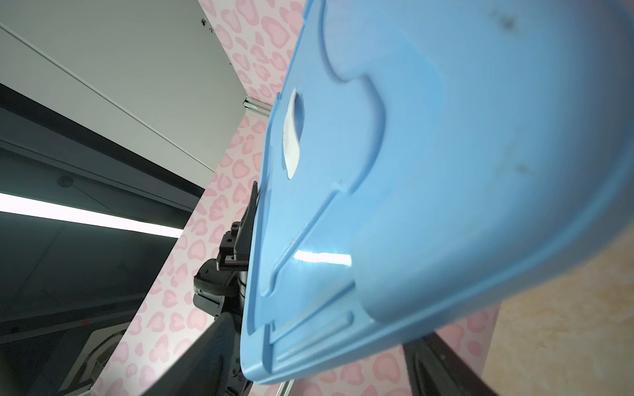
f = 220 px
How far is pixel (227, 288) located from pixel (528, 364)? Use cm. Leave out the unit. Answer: 54.5
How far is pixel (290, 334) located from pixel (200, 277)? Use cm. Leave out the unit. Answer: 30.2
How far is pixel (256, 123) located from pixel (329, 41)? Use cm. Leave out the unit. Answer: 79.8
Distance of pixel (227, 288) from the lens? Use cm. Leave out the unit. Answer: 33.5
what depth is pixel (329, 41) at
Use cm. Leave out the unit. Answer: 11.9
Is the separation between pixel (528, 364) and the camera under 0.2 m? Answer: no
